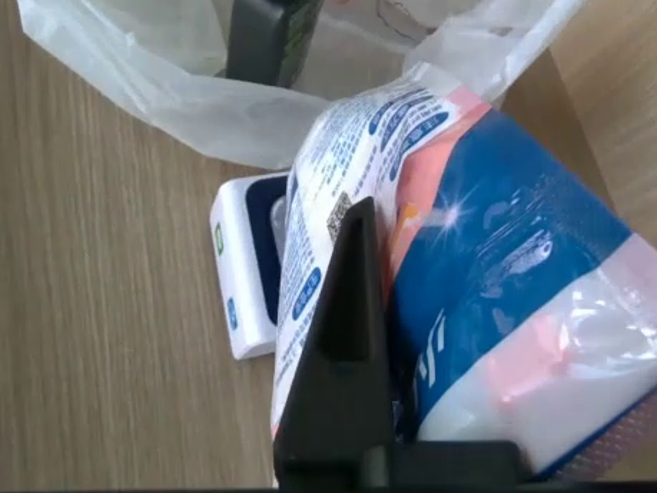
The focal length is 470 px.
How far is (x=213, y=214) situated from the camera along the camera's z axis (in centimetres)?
28.2

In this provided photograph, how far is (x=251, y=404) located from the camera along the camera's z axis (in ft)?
0.86

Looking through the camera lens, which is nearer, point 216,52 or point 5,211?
point 5,211

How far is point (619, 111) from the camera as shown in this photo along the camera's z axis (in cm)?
35.3

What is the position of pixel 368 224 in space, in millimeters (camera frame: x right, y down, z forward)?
(10, -5, 110)

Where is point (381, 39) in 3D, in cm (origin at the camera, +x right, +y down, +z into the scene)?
(4.3, -16.6, 36.8)

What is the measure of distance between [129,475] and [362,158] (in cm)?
20.3

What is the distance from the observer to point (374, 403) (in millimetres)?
77

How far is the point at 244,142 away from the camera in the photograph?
295 mm

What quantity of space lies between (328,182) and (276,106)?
15.4 cm

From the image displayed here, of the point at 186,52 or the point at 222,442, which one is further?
the point at 186,52

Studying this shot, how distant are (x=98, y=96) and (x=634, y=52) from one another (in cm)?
38.5

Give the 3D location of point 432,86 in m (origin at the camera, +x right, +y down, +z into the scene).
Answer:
(0.027, -0.041, 0.119)

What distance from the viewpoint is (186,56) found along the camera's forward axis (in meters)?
0.34

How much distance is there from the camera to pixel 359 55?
35.7 cm

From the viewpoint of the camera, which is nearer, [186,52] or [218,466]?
[218,466]

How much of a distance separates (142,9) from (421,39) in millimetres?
212

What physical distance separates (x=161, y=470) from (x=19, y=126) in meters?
0.22

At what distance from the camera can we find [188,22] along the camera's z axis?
0.35m

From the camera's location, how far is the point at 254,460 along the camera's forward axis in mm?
252

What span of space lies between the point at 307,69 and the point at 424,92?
0.24 metres
